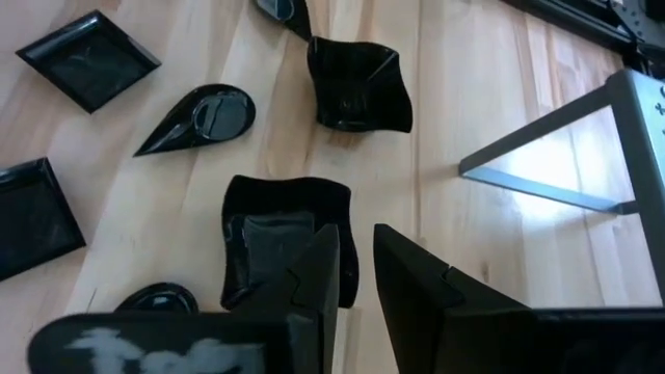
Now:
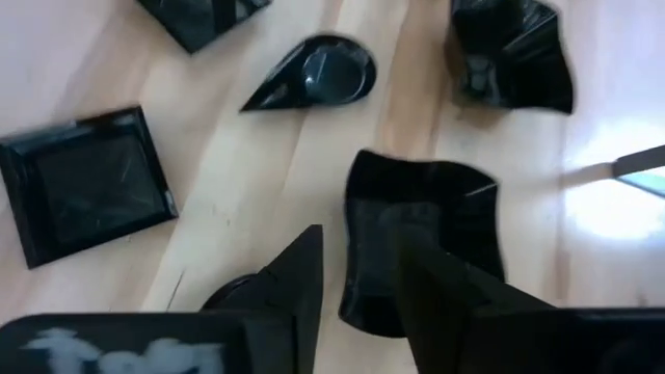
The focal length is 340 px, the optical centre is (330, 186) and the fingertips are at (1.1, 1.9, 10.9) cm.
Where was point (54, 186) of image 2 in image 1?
out of view
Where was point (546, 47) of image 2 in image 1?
[392, 80]
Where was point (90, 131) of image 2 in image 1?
[2, 183]
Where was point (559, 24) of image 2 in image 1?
[400, 61]
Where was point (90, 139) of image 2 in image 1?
[5, 188]
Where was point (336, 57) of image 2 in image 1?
[220, 103]
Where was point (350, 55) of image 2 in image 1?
[232, 100]
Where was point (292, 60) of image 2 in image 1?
[181, 109]
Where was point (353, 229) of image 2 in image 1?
[240, 238]
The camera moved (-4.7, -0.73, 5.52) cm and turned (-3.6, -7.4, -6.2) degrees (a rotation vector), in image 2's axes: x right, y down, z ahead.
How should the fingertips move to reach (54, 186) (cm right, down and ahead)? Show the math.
In image 1: out of view, so can't triangulate
Estimated depth ≈ 15.7 cm
Right of the camera ≈ -12.9 cm
Down from the camera ≈ 0.0 cm
Offset = (right, down, depth) - fingertips = (-12.9, 0.0, 15.7) - (1.1, 1.9, 10.9) = (-14.0, -1.9, 4.8) cm
Would closing now pinch that exact spot? no
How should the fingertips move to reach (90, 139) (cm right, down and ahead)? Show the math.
In image 1: (5, 188)
Lens distortion: small, but the point shifts too little to triangulate reliably
Estimated depth ≈ 16.6 cm
Right of the camera ≈ -11.9 cm
Down from the camera ≈ -2.3 cm
Offset = (right, down, depth) - fingertips = (-11.9, -2.3, 16.6) - (1.1, 1.9, 10.9) = (-13.0, -4.2, 5.7) cm
Would closing now pinch that exact spot? no
